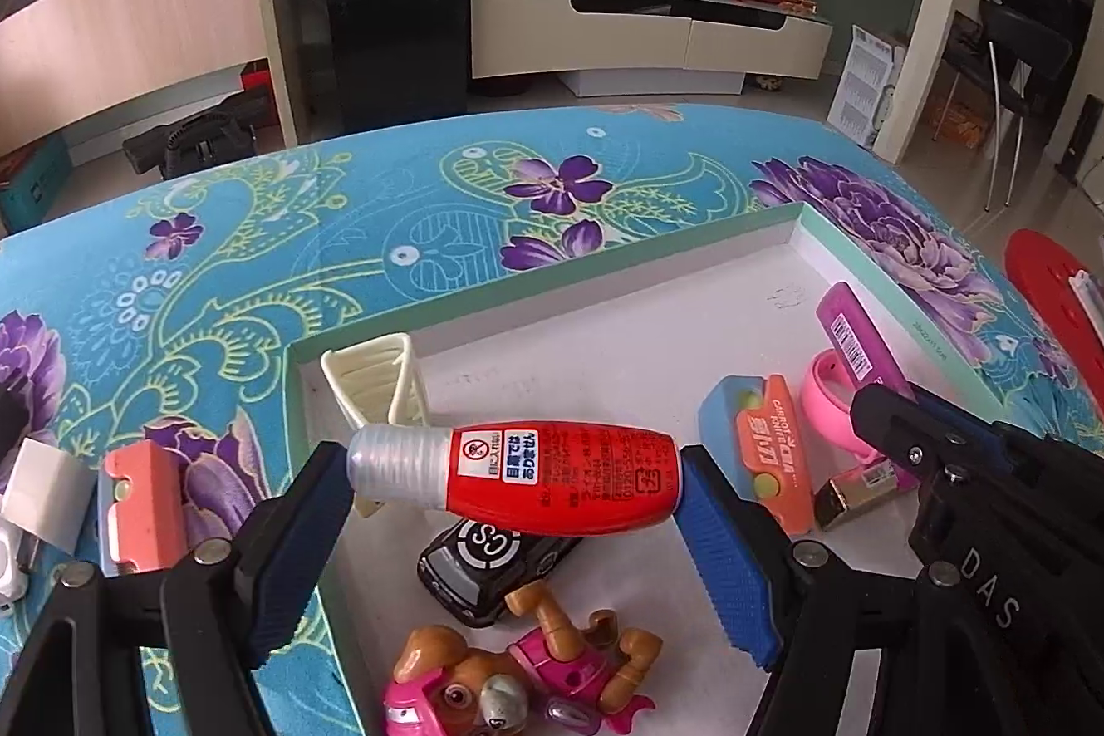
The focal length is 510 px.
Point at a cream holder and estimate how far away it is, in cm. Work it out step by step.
Position in the image: (381, 383)
Edge pixels: (335, 400), (420, 376)
Size in the image = √((420 - 335)² + (400 - 376)²) = 88 px
Physical size ≈ 2.7 cm
Distance = focal length × physical size / size in the image = 510 × 2.7 / 88 = 15.6 cm
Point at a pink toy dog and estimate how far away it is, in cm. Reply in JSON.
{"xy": [498, 690], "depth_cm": 10.4}
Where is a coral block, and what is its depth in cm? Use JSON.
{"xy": [140, 503], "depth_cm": 14.7}
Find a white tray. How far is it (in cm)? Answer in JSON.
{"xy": [622, 358], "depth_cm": 21.9}
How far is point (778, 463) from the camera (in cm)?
15.9
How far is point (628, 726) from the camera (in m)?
0.11
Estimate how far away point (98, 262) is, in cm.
25.5
